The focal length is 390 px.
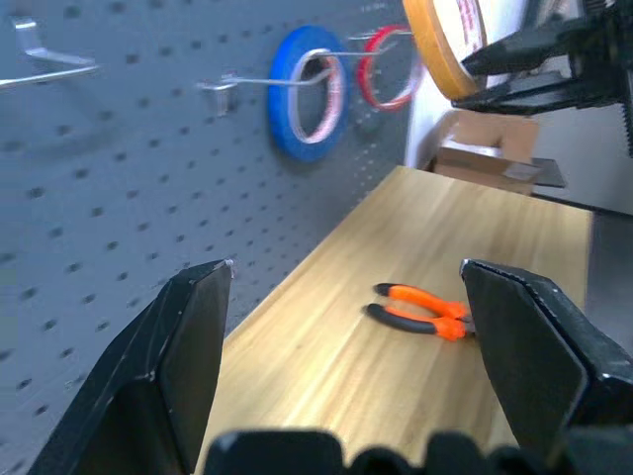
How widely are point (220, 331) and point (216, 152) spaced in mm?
211

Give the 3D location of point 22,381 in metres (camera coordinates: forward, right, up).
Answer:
(0.210, -0.160, -0.077)

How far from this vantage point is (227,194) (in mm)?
307

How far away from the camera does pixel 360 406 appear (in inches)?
12.41

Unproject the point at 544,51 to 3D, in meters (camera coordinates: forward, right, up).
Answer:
(0.207, 0.123, 0.102)

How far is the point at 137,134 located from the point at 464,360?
1.051ft

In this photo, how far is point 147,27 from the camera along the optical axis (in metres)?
0.210

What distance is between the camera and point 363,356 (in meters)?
0.353

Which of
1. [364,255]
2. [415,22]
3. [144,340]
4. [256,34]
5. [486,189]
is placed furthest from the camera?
[486,189]

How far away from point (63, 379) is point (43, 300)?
58mm

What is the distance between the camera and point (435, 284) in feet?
1.422

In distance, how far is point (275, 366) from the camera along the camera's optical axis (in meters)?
0.342

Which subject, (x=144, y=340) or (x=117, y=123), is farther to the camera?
(x=117, y=123)

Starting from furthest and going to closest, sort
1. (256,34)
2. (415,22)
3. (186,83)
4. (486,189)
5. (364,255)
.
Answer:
(486,189) > (364,255) > (256,34) > (186,83) > (415,22)

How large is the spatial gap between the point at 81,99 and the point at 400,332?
1.034ft

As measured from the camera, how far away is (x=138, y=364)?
0.063m

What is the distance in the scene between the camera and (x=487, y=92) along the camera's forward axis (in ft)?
0.712

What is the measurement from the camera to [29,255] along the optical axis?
0.632ft

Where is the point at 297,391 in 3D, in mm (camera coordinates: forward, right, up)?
(324, -15, -126)

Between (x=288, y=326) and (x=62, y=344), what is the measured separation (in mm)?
198

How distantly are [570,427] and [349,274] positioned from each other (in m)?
0.377

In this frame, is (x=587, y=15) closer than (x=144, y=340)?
No
